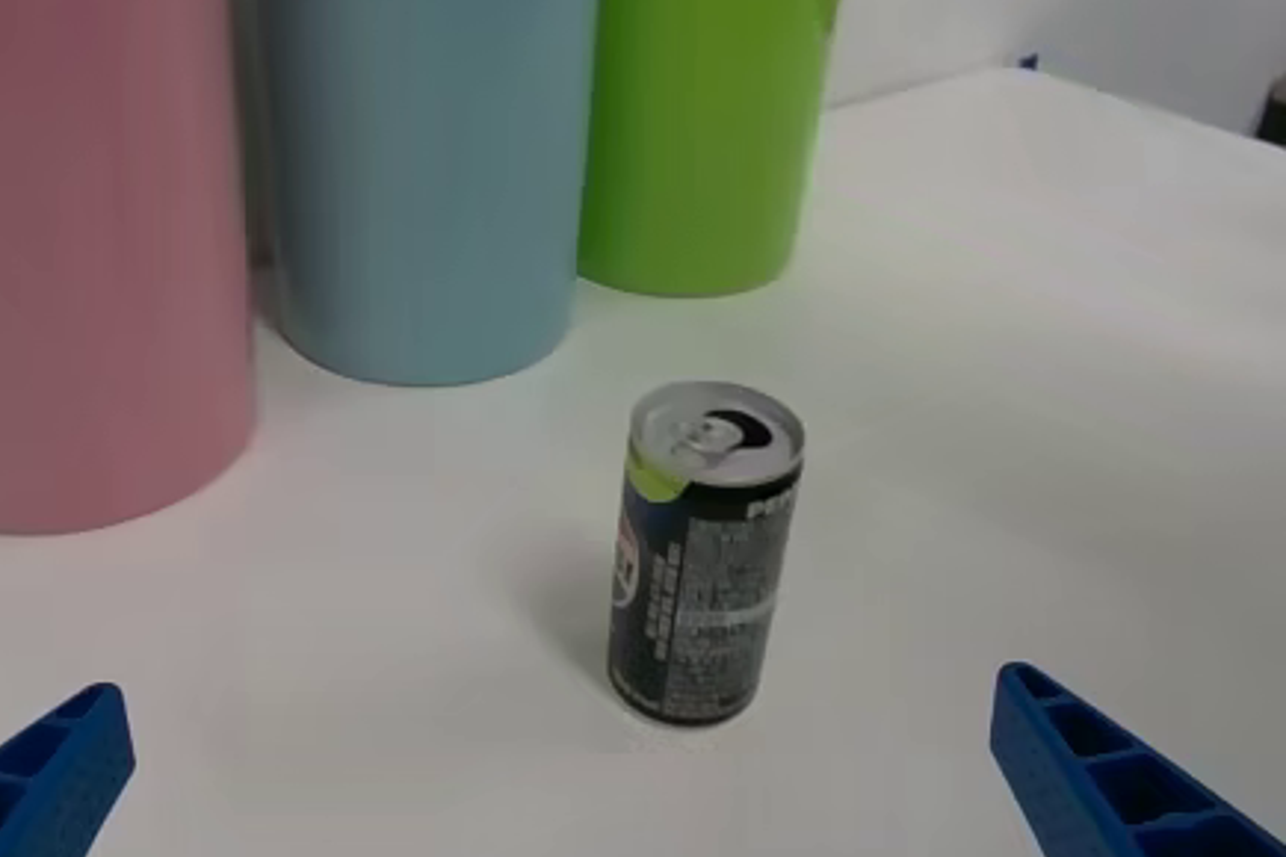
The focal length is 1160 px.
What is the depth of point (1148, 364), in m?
0.59
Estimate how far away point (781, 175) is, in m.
0.62
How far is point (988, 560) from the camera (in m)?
0.45
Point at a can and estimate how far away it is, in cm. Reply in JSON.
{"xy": [705, 545], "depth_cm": 33.8}
